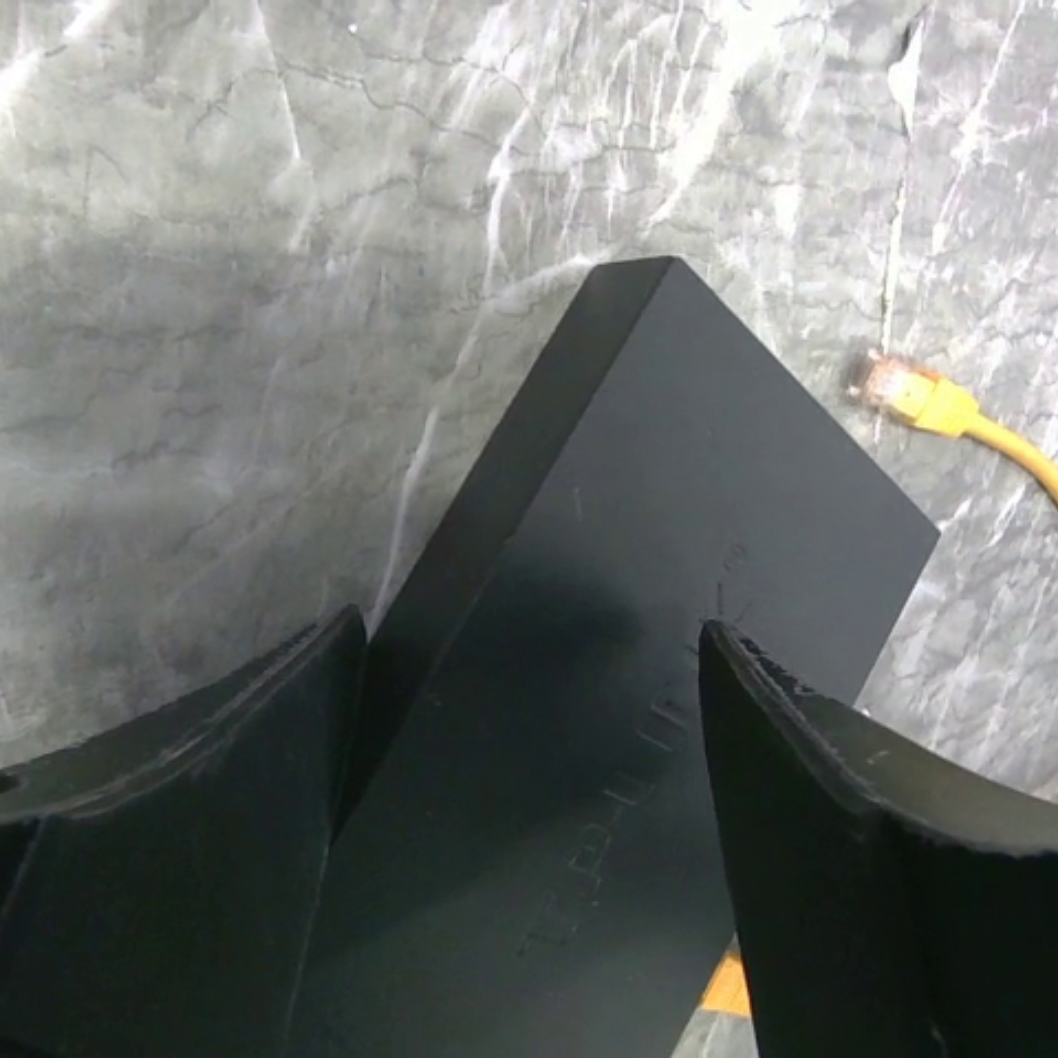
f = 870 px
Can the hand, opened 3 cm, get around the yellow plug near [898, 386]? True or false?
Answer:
true
